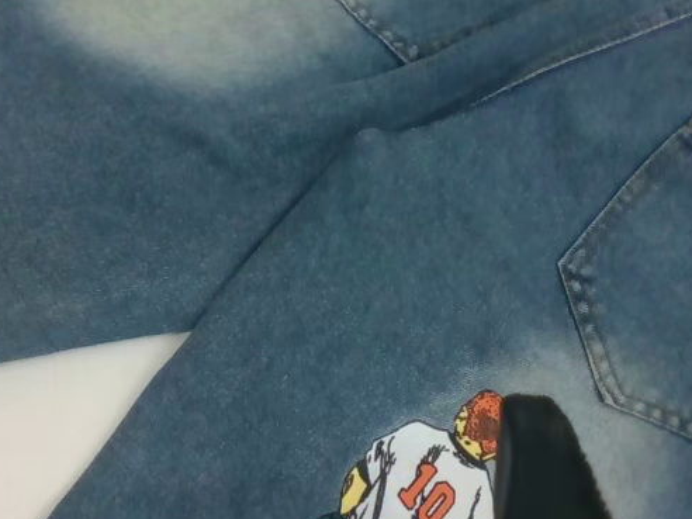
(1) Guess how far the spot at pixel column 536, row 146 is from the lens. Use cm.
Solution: 40.2 centimetres.
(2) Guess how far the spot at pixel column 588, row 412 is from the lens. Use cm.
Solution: 37.7 centimetres.
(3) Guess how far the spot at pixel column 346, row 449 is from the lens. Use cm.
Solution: 34.2 centimetres.
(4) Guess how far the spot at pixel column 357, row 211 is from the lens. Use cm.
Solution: 36.9 centimetres.
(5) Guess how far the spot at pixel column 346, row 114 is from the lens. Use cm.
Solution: 38.7 centimetres.
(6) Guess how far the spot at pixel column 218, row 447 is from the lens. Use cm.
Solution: 33.6 centimetres.
